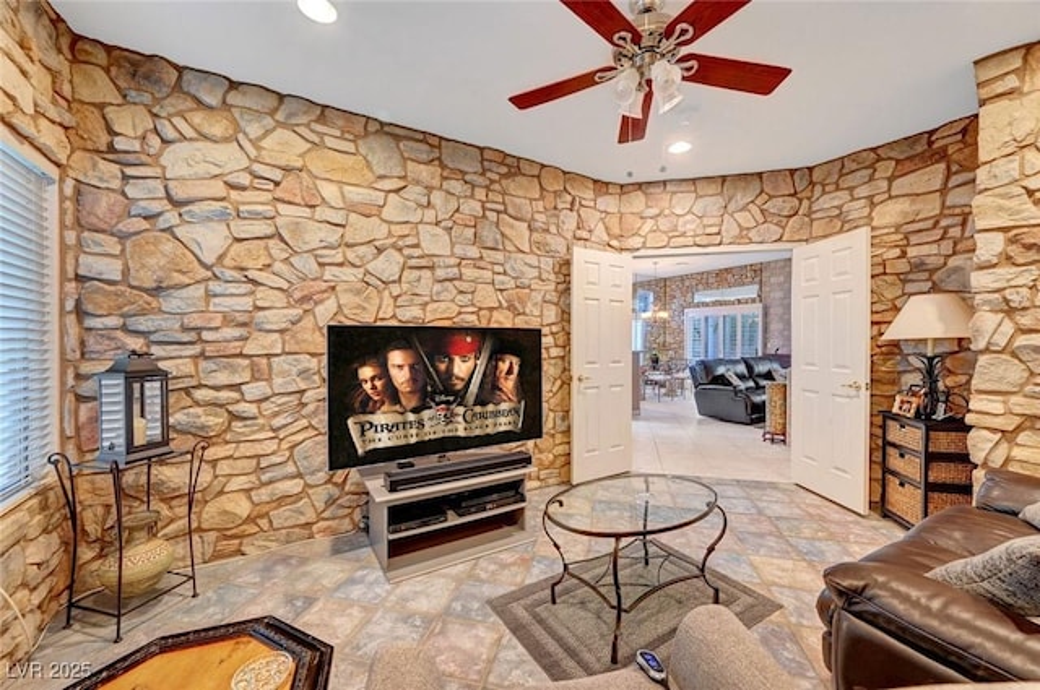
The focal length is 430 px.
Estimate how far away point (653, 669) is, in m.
1.13
